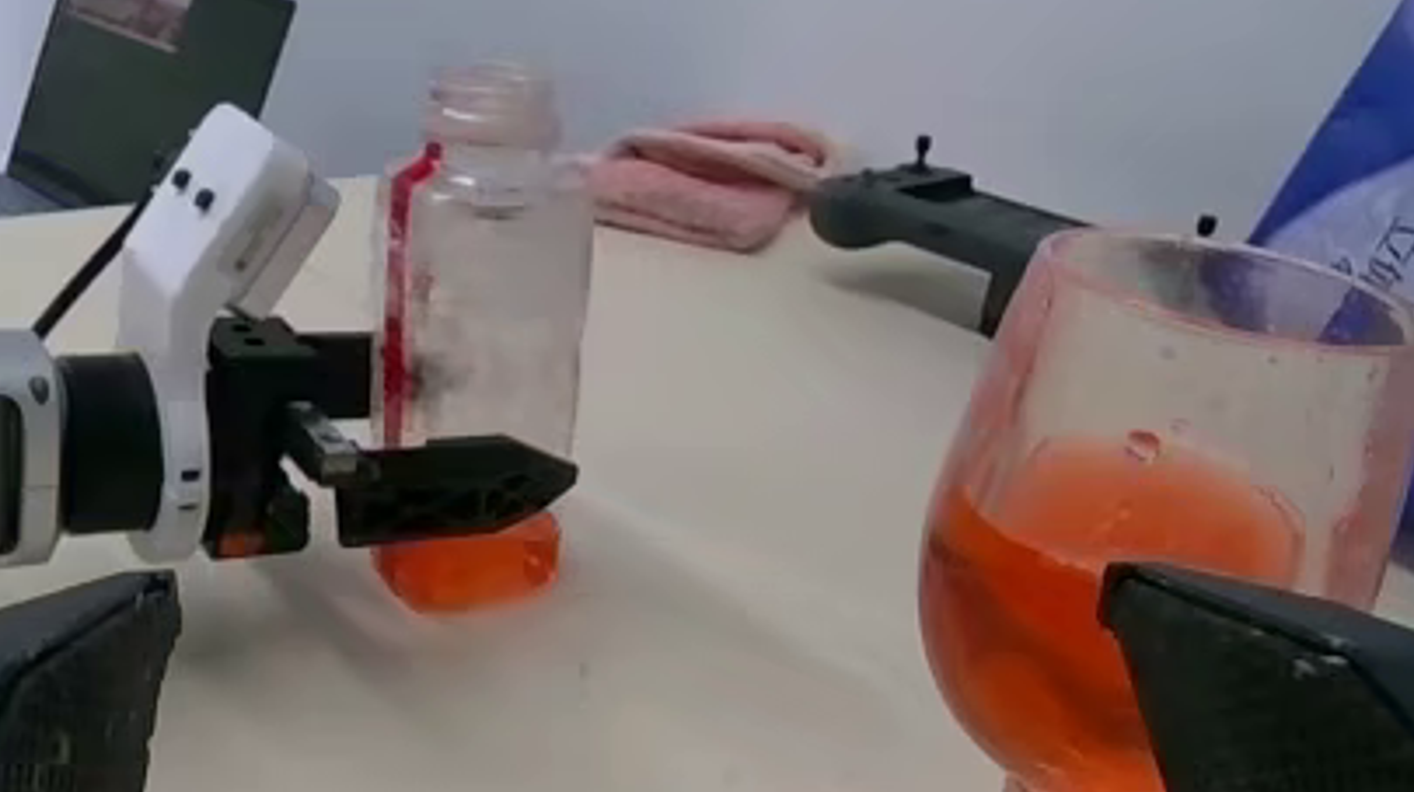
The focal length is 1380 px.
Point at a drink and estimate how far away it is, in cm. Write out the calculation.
Location: (459, 573)
Edges: (390, 586), (558, 551)
Span in pixels = √((558 - 390)² + (586 - 551)²) = 172 px
True span ≈ 5.8 cm
Distance from the camera = focal length · true span / span in pixels = 1380 · 5.8 / 172 = 46.5 cm
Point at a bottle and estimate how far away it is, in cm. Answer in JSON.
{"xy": [490, 221], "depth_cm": 38.1}
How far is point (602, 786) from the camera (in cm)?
37.0
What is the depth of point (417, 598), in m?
0.436
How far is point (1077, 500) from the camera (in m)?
0.221
